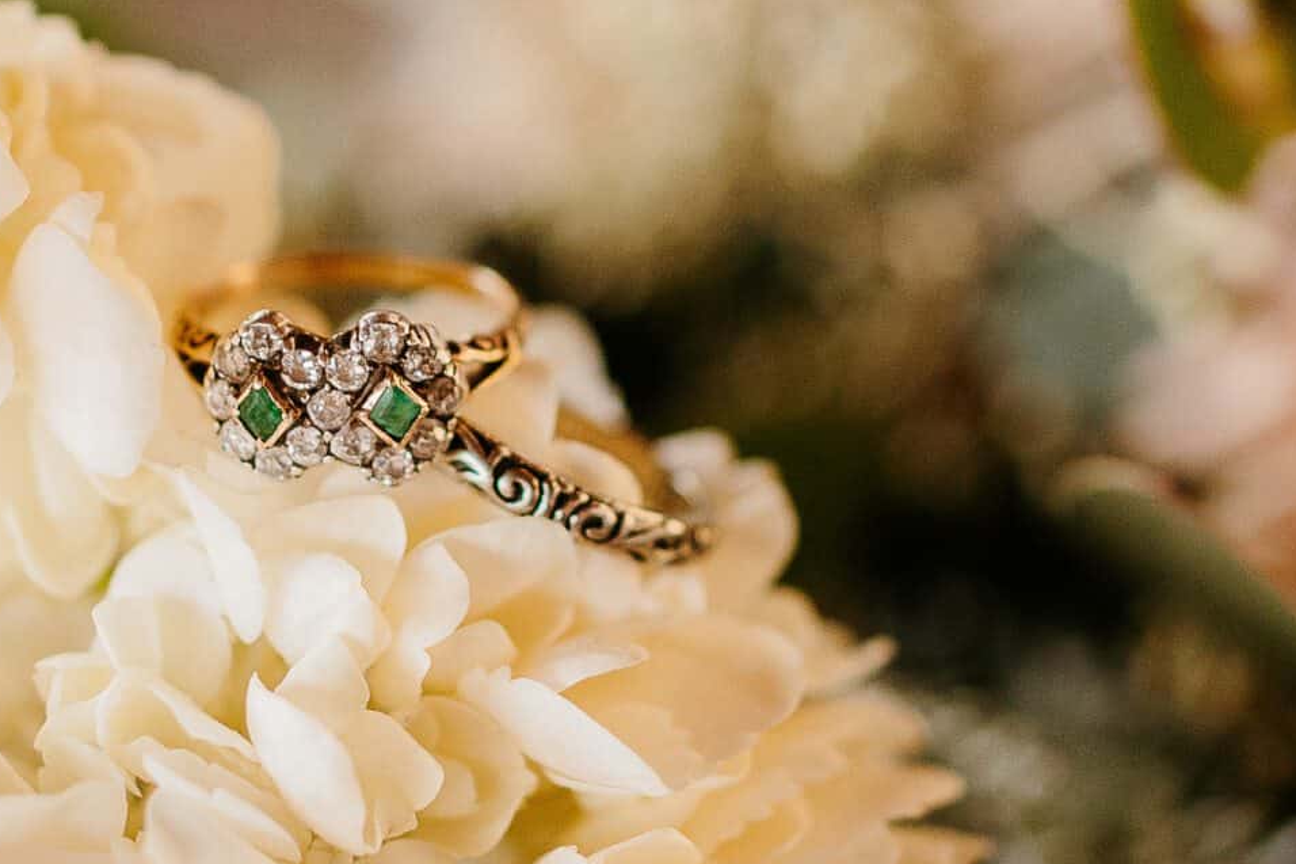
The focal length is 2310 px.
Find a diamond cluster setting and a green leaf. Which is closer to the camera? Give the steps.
Diamond cluster setting: at (335, 395), depth ≈ 14.2 cm
Green leaf: at (1173, 40), depth ≈ 19.2 cm
Compare the depths: 14.2 < 19.2
Answer: diamond cluster setting
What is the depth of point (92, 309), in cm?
12.8
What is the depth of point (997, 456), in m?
0.262
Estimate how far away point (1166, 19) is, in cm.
19.0
